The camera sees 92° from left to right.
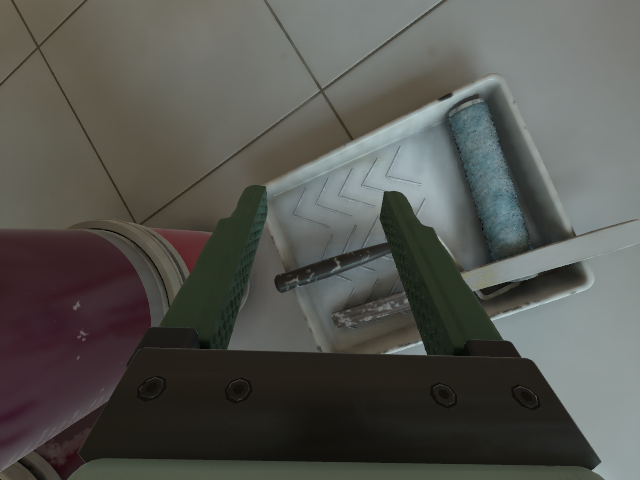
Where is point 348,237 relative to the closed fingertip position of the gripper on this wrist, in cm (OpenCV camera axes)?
(3.9, 1.6, 28.6)

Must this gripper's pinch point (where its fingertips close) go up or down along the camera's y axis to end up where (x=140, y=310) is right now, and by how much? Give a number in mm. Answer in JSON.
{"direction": "down", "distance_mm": 84}

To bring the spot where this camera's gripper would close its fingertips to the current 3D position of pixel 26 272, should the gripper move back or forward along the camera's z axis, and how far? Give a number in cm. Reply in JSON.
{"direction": "forward", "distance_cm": 4.0}

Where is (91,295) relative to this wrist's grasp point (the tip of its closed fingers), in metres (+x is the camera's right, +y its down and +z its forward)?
(-0.178, 0.063, 0.072)

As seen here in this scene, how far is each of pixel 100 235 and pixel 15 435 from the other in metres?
0.168

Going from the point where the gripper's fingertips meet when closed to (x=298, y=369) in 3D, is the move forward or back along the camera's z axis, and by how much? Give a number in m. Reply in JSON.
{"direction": "back", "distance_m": 0.108}

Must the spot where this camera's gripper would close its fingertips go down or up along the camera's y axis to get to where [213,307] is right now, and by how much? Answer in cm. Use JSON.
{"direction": "down", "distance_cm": 3.9}

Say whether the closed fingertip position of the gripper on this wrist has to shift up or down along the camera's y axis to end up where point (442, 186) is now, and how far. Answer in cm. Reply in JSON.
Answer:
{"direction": "up", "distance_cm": 5.6}

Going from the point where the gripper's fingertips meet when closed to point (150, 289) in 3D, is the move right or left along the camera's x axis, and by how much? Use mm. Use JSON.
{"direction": "left", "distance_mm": 165}

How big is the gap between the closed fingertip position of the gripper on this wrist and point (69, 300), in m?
0.200

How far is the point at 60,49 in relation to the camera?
1.898 ft

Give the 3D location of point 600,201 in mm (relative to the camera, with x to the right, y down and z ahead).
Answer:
(370, -51, 410)

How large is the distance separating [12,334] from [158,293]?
124mm

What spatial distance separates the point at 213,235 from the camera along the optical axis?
0.117m

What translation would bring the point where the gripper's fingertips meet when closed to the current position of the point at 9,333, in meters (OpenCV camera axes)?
(-0.185, 0.075, 0.015)

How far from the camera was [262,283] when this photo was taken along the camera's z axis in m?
0.514

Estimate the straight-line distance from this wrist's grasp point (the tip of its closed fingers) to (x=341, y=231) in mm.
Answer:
289

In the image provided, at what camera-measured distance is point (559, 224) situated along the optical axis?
0.373 m

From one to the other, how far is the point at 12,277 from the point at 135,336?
4.01 inches

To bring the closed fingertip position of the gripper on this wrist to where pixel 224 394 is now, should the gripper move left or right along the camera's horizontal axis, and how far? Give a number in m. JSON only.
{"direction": "left", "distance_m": 0.019}
